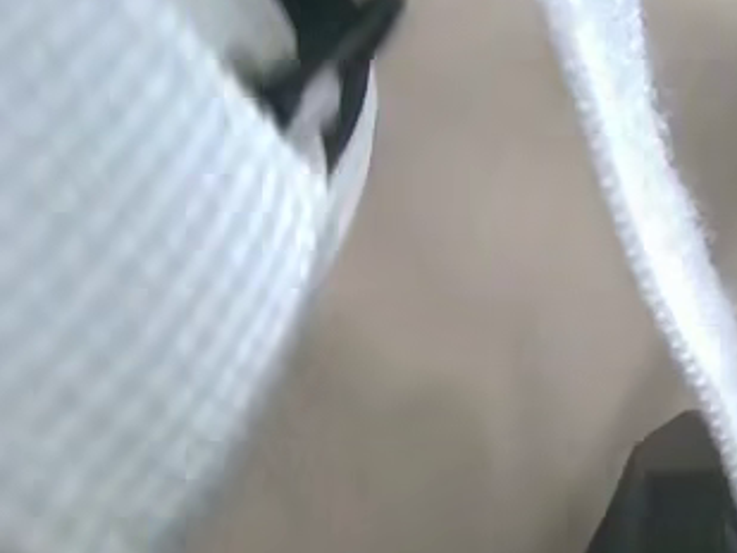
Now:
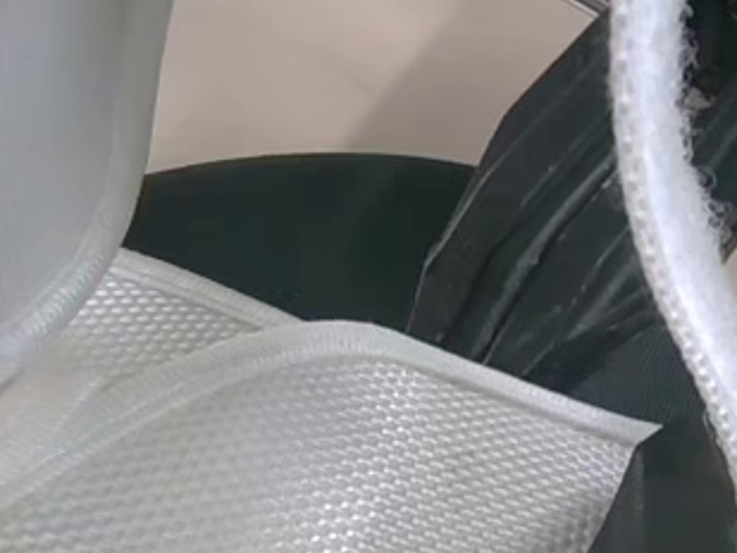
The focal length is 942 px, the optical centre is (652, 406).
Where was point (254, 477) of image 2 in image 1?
out of view
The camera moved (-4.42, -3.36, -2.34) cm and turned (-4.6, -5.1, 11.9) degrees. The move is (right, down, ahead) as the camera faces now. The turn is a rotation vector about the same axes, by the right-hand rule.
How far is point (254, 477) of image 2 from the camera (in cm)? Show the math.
In image 1: out of view, so can't triangulate
Depth by eye ≈ 9.0 cm
